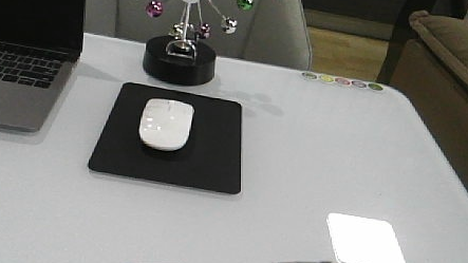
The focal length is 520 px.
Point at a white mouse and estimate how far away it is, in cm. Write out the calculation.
Location: (165, 124)
Edges: (140, 119), (189, 129)
Apparent span = sqrt((189 - 140)^2 + (129 - 119)^2) = 50 px
True span: about 5.7 cm
Distance from the camera = focal length * true span / apparent span = 520 * 5.7 / 50 = 59.3 cm
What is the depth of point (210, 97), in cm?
71.7
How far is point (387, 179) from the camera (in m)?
0.636
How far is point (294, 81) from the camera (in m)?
0.816
